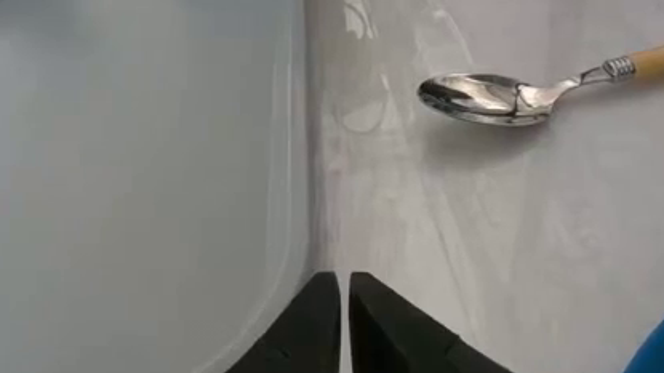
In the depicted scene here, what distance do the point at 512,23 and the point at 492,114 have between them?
109mm

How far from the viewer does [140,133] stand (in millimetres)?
313

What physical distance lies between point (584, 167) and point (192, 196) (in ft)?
0.632

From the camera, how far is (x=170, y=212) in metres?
0.266

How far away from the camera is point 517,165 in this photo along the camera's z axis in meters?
0.254

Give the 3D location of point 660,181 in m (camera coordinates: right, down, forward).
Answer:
(0.143, -0.002, 0.236)

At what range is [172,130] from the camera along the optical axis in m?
0.311

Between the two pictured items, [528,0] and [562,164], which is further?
[528,0]

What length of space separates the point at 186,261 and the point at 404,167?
11.7 centimetres

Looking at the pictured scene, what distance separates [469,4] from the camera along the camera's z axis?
360 millimetres

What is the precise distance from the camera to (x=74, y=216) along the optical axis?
275 millimetres

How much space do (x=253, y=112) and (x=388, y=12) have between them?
0.427 ft

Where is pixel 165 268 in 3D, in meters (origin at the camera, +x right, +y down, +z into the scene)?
(-0.079, 0.039, 0.240)

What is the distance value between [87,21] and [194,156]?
213 millimetres

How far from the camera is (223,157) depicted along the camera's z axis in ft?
0.946

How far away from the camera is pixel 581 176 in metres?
0.243

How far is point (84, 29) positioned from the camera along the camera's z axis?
41.1 centimetres

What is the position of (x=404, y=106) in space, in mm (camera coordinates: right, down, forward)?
(40, -45, 297)

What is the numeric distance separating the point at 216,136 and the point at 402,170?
4.38 inches

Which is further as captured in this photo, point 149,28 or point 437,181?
point 149,28
